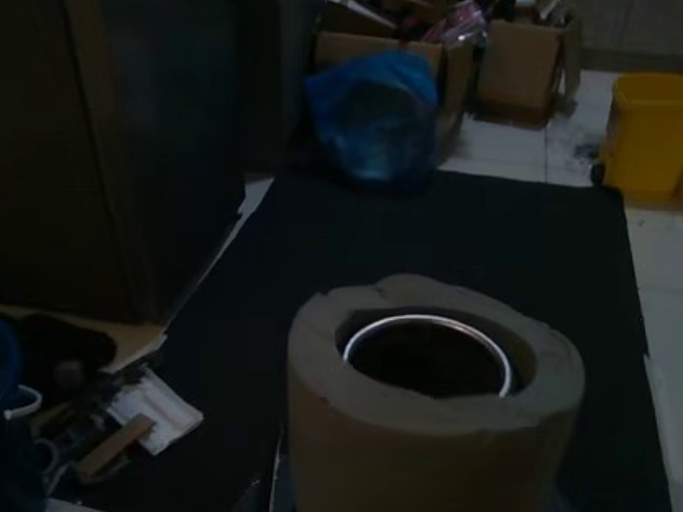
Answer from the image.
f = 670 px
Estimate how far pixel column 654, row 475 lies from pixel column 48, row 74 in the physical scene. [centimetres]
113.4 cm
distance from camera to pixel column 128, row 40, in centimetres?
107.8 cm
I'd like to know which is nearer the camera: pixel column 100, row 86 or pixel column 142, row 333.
pixel column 100, row 86
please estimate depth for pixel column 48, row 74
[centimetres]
103.4 cm
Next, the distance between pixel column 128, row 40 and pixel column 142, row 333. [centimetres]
54.2 cm
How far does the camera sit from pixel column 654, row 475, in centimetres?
103.8 cm
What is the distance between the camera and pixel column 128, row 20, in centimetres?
107.2 cm
